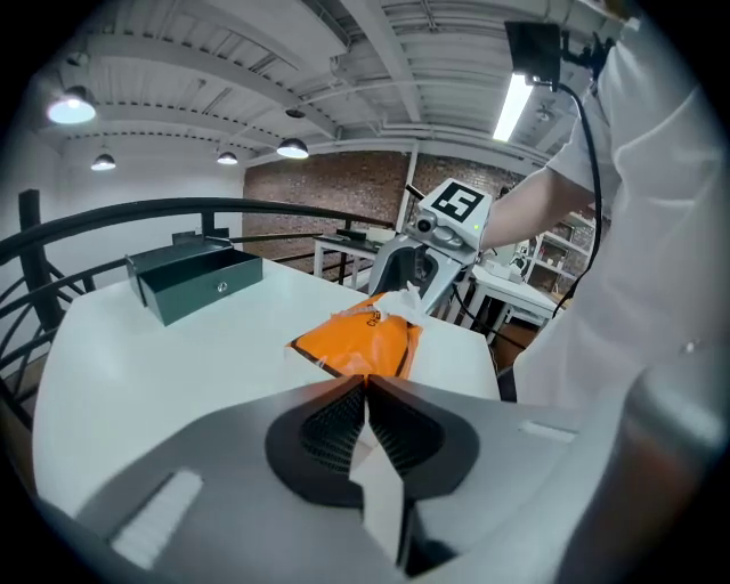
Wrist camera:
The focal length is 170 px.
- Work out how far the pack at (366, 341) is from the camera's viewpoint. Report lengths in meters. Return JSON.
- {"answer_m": 0.120}
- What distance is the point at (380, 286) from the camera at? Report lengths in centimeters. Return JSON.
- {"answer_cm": 21.3}
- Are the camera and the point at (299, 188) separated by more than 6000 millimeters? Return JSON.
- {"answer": false}
